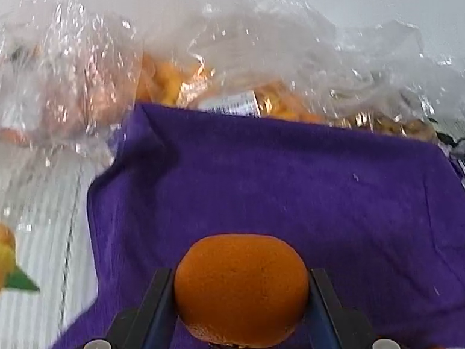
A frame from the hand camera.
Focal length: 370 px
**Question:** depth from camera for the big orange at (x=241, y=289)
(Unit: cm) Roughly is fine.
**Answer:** 10

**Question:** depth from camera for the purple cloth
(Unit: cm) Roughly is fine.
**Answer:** 33

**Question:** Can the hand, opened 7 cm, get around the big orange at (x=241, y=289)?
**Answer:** Yes

